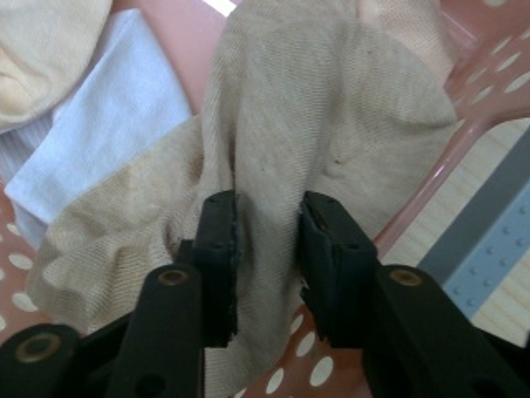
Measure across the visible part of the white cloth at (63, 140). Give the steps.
Real size ≈ 8.2 cm
Edges: (5, 190), (163, 56)
Apparent size = √((163 - 5)² + (190 - 56)²) = 207 px
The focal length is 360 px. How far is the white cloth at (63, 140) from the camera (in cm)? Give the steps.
Depth = focal length · real size / apparent size = 360 · 8.2 / 207 = 14.3 cm
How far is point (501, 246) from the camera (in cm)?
8.2
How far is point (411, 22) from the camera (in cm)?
15.0
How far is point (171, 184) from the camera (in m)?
0.130
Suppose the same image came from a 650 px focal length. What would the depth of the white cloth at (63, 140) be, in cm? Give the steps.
Depth = focal length · real size / apparent size = 650 · 8.2 / 207 = 25.7 cm
